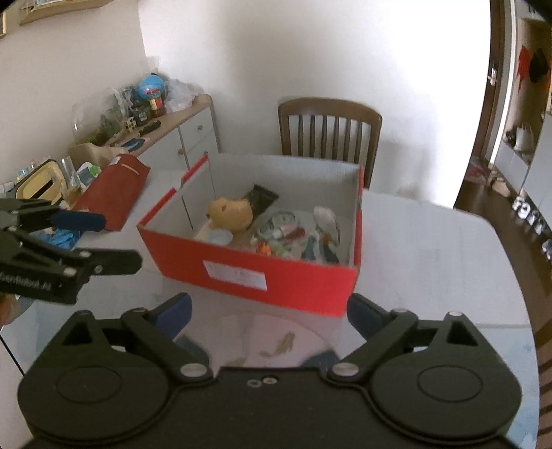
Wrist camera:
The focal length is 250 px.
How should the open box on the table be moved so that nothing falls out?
Keep it level and upright.
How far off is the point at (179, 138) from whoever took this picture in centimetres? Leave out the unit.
91.8
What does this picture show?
A robot gripper's view of a white table in a room, with an open red and white box holding assorted small items and a wooden chair behind it.
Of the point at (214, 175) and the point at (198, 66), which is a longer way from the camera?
point at (198, 66)
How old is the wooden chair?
The photo can't tell its age.
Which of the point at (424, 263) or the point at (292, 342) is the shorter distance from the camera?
point at (292, 342)
